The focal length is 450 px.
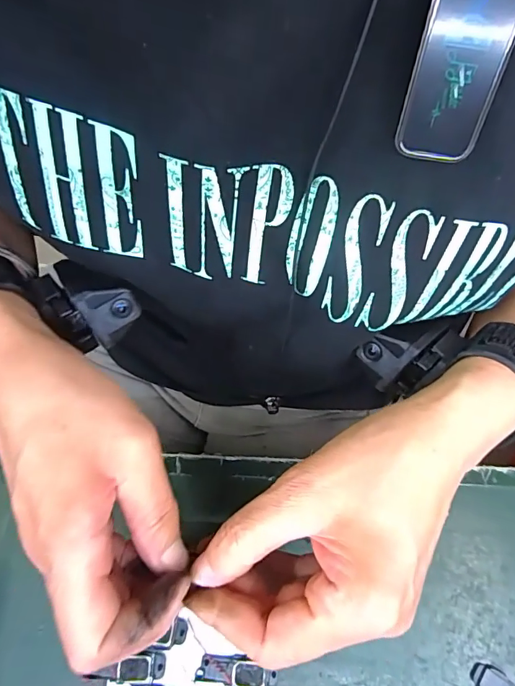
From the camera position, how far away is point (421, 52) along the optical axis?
143mm

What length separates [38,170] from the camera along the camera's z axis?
0.206 metres

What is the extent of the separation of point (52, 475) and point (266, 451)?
0.900 ft

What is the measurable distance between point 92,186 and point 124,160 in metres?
0.022

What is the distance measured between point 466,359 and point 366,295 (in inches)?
2.35

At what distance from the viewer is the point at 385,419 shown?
7.22 inches

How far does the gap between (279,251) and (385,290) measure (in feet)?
0.172

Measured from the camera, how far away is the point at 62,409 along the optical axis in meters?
0.178

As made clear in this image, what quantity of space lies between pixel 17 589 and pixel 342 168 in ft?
0.958

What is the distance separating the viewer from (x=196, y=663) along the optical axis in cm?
21.4

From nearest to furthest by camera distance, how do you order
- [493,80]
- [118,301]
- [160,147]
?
[493,80] < [160,147] < [118,301]

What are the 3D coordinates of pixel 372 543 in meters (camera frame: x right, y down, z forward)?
(0.041, 0.072, 0.155)

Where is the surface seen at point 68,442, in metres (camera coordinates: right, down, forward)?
(-0.072, 0.038, 0.174)

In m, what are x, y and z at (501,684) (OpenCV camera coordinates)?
(0.139, 0.194, 0.234)

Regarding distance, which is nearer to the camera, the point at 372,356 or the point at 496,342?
the point at 496,342

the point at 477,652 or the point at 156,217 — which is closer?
the point at 156,217

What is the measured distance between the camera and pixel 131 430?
0.185 m

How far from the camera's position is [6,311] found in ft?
0.669

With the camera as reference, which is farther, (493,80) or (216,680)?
(216,680)

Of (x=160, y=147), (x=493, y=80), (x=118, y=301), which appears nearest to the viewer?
(x=493, y=80)

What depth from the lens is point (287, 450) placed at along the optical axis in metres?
0.418

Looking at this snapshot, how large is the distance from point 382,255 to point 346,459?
8.8 cm

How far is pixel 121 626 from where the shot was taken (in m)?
0.159
